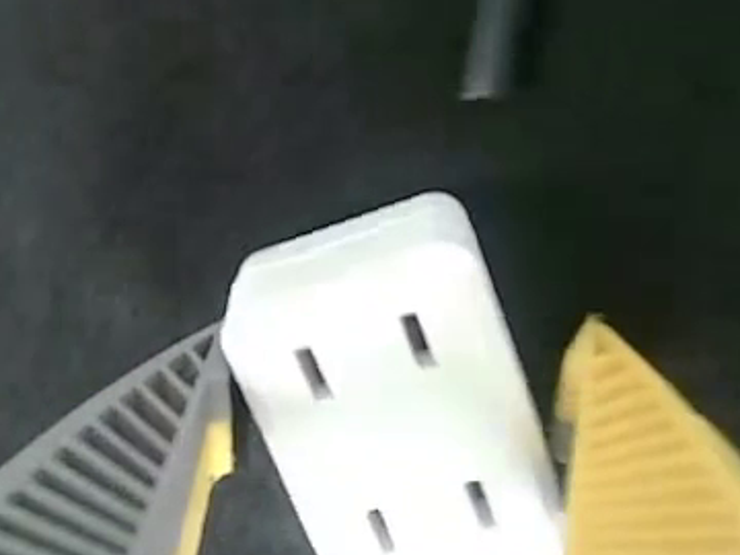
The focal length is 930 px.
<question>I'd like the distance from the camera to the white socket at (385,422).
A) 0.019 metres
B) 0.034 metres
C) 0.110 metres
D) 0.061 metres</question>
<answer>C)</answer>
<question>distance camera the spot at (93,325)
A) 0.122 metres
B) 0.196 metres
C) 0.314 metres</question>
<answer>A)</answer>
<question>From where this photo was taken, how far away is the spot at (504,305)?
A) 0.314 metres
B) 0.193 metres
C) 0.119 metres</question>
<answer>C)</answer>
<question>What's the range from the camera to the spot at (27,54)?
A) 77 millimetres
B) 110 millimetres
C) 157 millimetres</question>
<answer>B)</answer>
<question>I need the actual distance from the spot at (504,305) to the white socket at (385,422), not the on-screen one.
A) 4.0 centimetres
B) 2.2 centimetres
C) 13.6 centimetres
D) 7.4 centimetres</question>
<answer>B)</answer>
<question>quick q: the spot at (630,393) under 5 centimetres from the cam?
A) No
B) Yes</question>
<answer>A)</answer>
